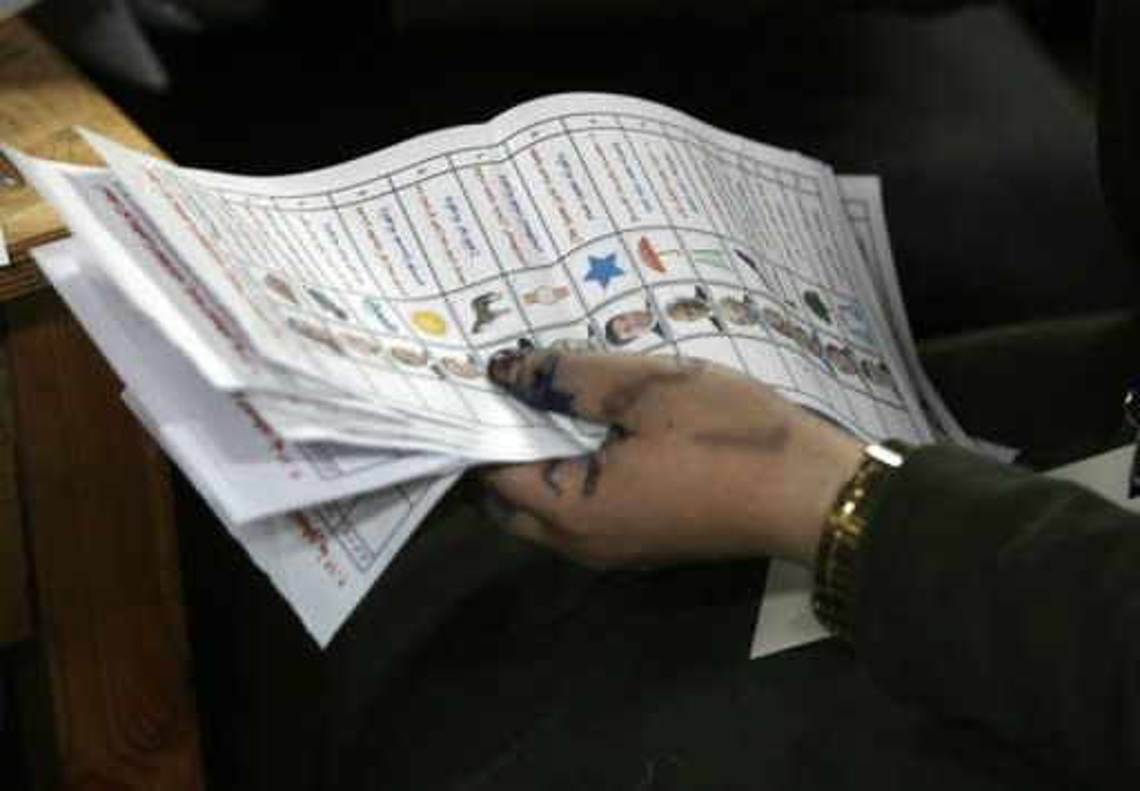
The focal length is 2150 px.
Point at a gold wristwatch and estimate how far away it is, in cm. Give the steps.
Pixel: (849, 533)
Edges: (822, 622), (882, 442)
Apparent size = √((882 − 822)² + (622 − 442)²) = 190 px
Actual size ≈ 6.0 cm
Distance from the camera = focal length × actual size / apparent size = 2150 × 6.0 / 190 = 67.9 cm
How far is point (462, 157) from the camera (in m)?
0.766
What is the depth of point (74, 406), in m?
0.759
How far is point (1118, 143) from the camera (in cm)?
81.7
